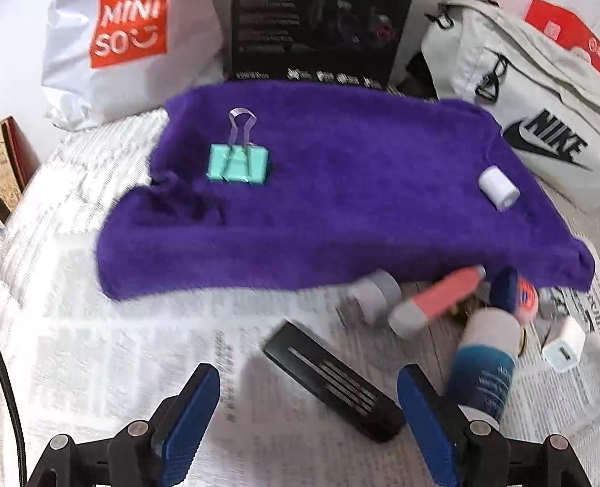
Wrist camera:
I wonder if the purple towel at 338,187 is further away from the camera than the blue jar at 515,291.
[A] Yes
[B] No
[A] Yes
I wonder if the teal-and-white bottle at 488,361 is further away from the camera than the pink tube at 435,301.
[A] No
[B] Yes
[A] No
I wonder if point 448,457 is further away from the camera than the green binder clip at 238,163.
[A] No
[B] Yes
[A] No
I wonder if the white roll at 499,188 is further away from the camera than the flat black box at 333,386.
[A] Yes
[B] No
[A] Yes
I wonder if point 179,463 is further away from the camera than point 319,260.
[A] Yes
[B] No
[B] No
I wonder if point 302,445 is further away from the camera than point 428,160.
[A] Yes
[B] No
[B] No
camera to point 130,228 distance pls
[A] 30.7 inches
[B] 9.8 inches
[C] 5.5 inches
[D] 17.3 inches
[C] 5.5 inches
